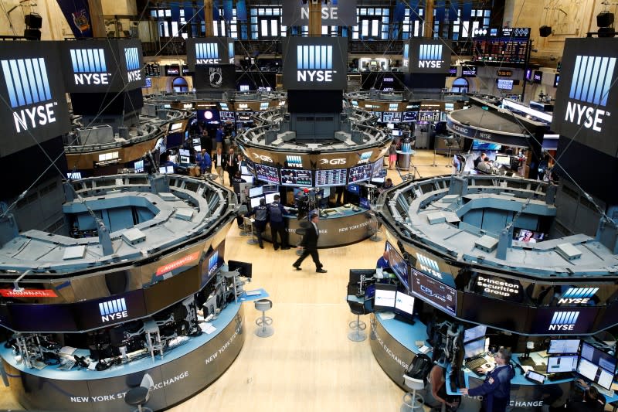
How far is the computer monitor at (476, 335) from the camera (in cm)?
715.6
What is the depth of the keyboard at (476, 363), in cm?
716.4
